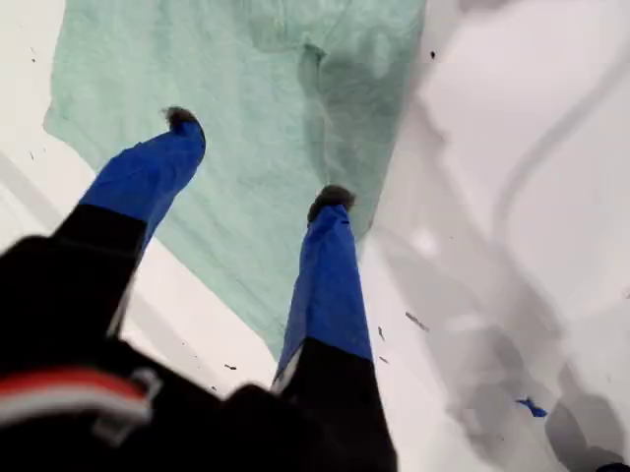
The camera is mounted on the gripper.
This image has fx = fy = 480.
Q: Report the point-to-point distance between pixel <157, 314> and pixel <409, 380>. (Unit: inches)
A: Roughly 8.1 in.
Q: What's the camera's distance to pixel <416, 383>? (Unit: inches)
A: Roughly 10.8 in.
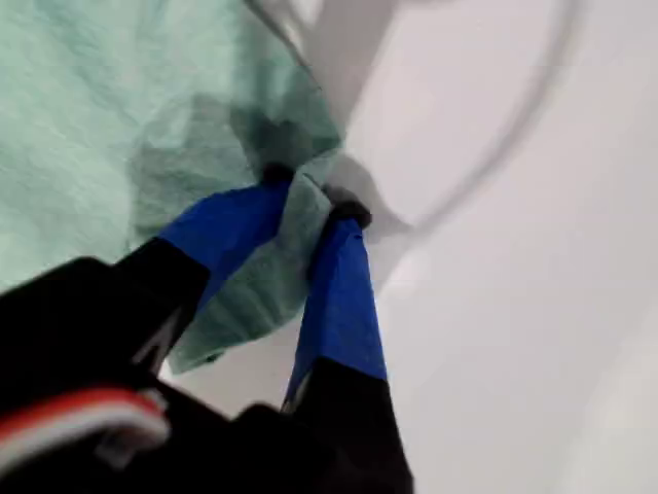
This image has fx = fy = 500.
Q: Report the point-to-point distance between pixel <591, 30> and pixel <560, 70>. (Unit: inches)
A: Roughly 0.5 in.
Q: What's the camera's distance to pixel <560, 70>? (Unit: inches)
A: Roughly 5.9 in.
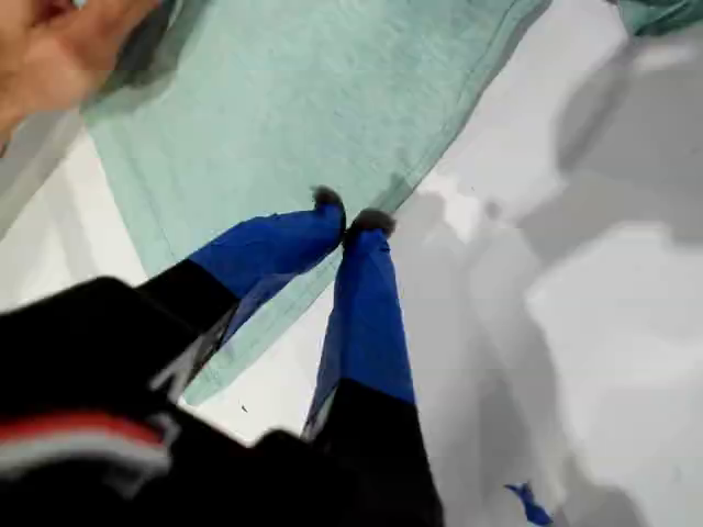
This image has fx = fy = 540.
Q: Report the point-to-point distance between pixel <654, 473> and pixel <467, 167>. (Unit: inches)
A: Roughly 4.2 in.
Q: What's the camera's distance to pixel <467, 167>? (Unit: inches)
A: Roughly 7.0 in.
